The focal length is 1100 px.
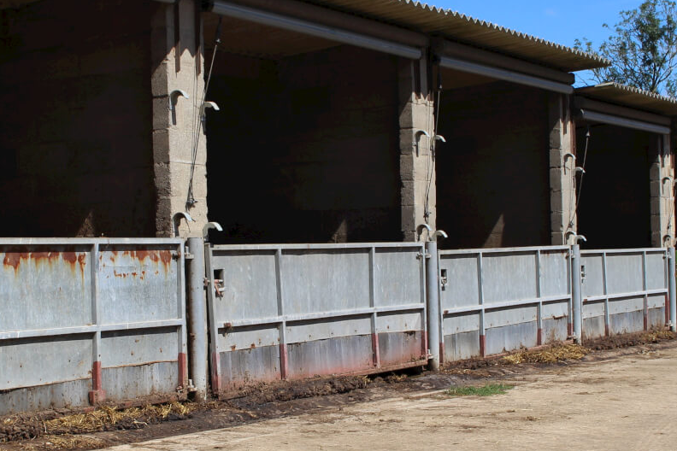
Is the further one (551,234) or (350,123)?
(551,234)

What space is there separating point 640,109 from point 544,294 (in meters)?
6.81

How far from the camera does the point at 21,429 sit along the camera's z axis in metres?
9.42

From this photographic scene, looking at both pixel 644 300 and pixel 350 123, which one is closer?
pixel 350 123

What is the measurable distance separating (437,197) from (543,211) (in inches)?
91.3

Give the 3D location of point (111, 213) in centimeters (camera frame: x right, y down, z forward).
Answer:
(-262, -13, 1257)

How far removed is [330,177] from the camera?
17403 mm

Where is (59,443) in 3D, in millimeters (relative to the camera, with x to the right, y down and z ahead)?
(-2403, 1880, 9290)

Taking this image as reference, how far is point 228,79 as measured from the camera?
18.6m

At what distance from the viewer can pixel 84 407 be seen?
1035 cm

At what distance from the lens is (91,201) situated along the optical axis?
502 inches

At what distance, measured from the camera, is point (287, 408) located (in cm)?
1195

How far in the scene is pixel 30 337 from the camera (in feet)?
32.4

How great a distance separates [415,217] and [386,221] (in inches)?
25.1

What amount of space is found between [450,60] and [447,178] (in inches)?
196

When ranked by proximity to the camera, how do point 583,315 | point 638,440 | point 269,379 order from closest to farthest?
point 638,440 < point 269,379 < point 583,315

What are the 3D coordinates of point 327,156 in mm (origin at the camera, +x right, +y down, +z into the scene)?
(-174, -1082, 17414)

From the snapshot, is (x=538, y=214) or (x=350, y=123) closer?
(x=350, y=123)

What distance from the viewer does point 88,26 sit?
1265 centimetres

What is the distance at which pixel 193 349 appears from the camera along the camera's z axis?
1166 centimetres

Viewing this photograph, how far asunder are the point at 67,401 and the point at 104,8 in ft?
15.4

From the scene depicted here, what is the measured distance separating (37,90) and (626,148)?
51.3 ft

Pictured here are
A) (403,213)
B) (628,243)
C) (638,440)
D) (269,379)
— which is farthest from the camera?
(628,243)
